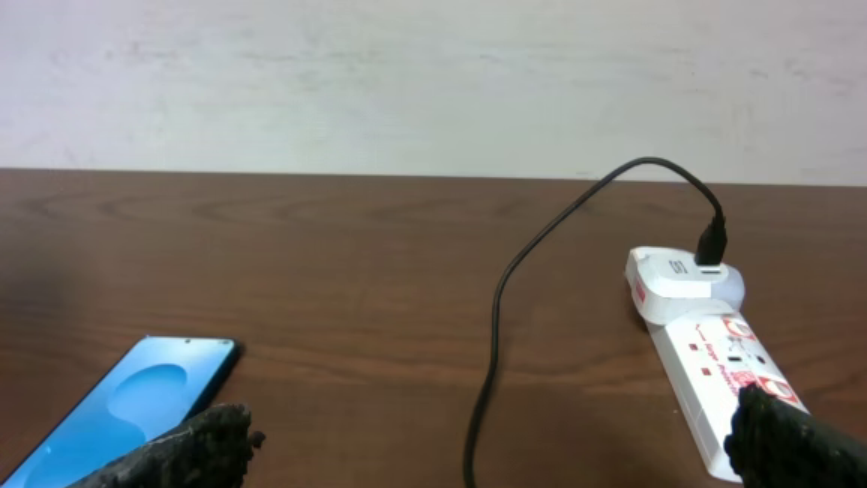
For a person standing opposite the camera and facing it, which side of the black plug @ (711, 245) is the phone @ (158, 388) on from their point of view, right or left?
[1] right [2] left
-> 1
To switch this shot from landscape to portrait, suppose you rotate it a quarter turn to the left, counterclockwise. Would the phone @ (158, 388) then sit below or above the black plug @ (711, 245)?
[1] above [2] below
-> 2
